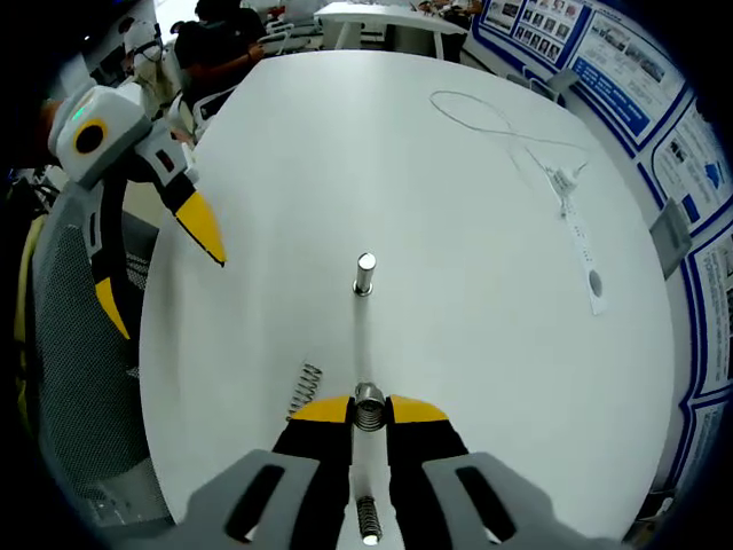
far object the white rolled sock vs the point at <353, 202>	not in view
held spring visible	1
